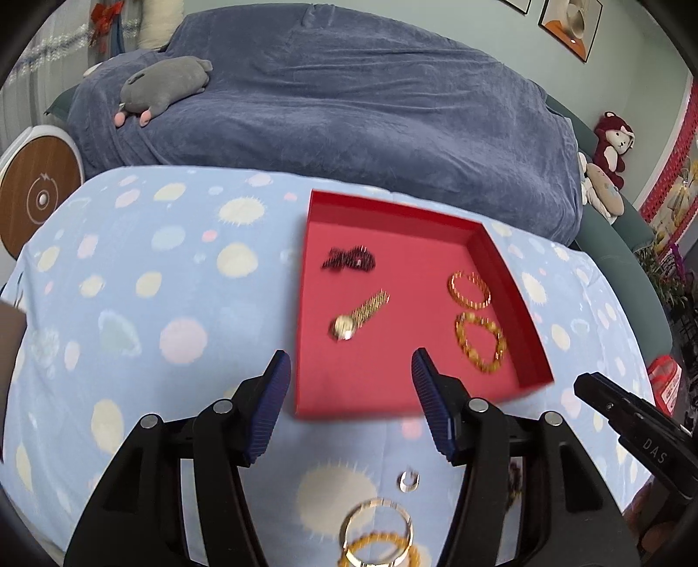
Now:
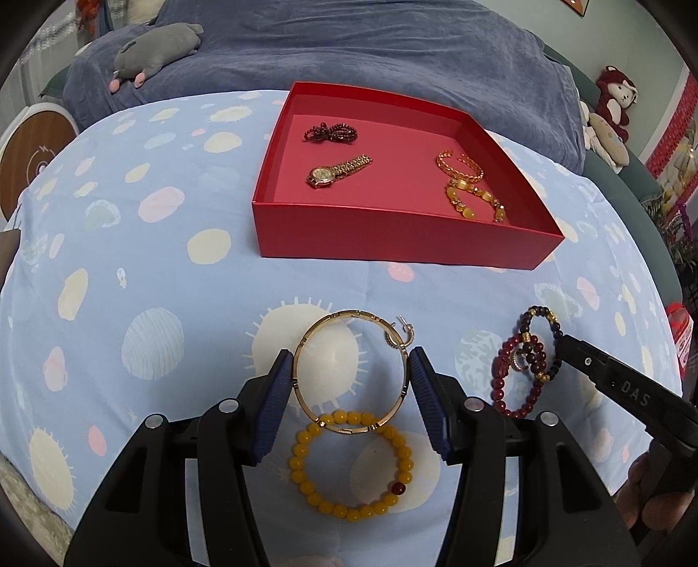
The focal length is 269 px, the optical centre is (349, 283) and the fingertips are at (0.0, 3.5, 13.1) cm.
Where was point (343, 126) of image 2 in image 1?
[361, 250]
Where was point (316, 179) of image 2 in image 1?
[338, 333]
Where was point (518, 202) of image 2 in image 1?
[519, 334]
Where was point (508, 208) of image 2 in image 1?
[509, 340]
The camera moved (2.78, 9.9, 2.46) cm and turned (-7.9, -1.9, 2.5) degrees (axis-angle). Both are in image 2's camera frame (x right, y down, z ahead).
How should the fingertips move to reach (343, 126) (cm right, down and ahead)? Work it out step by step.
Same point in image 1: (361, 250)
Lens distortion: too large to triangulate
Depth ≈ 26.6 cm
Right of the camera ≈ -0.7 cm
Down from the camera ≈ -17.7 cm
Offset = (right, down, depth) − fingertips = (-0.7, -17.7, 26.6) − (0.0, 3.5, 13.1) = (-0.7, -21.2, 13.5) cm
Would closing now pinch that exact spot? no
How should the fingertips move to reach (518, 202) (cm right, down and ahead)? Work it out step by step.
Same point in image 1: (519, 334)
Lens distortion: too large to triangulate
Depth ≈ 22.8 cm
Right of the camera ≈ 17.4 cm
Down from the camera ≈ -8.4 cm
Offset = (right, down, depth) − fingertips = (17.4, -8.4, 22.8) − (0.0, 3.5, 13.1) = (17.4, -11.9, 9.7) cm
Would closing now pinch that exact spot? no
